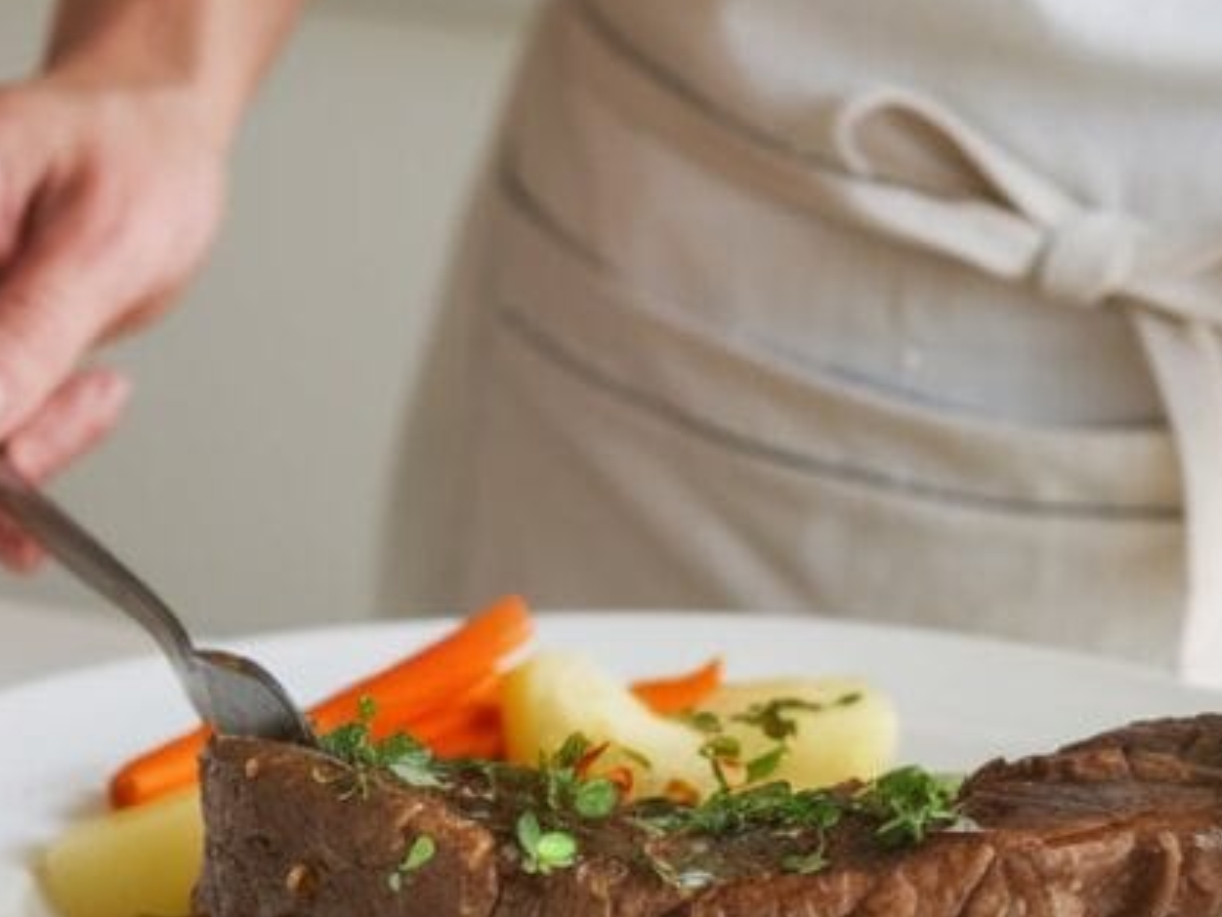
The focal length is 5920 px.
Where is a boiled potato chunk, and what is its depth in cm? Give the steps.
Position in the image: (725, 719)
Edge pixels: (499, 707), (892, 742)
Apparent span = √((892 - 499)² + (742 - 707)²) = 395 px
Actual span ≈ 6.4 cm
Distance from the camera = focal length × actual span / apparent span = 5920 × 6.4 / 395 = 95.9 cm
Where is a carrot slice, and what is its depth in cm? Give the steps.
Position in the image: (385, 689)
Edge pixels: (112, 792), (531, 631)
Apparent span = √((531 - 112)² + (792 - 631)²) = 449 px
Actual span ≈ 7.5 cm
Distance from the camera = focal length × actual span / apparent span = 5920 × 7.5 / 449 = 98.9 cm
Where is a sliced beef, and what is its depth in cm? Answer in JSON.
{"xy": [710, 903], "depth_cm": 85.5}
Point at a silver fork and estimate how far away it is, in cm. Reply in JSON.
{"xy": [124, 593], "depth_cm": 96.9}
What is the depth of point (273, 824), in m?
0.87
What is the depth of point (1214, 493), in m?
1.08
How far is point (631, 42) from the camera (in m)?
1.15
